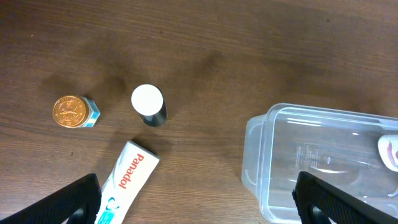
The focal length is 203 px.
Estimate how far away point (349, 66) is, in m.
0.359
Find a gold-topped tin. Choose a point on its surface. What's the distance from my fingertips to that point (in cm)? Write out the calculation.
Where the fingertips would meet: at (197, 184), depth ≈ 9.5 cm
Gold-topped tin: at (73, 112), depth ≈ 24.3 cm
Forward = object depth − fingertip depth = 24.3 − 9.5 = 14.8 cm
Right of the fingertips ≈ -15.2 cm
Down from the fingertips ≈ -3.4 cm
Distance = √(forward² + right² + down²) = √(14.8² + (-15.2)² + (-3.4)²) = 21.5 cm
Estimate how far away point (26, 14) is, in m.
0.293
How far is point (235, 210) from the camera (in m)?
0.310
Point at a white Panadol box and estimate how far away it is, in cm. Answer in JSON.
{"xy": [128, 180], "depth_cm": 26.3}
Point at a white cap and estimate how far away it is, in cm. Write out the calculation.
Pixel: (149, 104)
Edges: (131, 100), (163, 100)
Size in the image = 163 − 131 = 32 px
Physical size ≈ 3.0 cm
Distance = focal length × physical size / size in the image = 203 × 3.0 / 32 = 19.0 cm
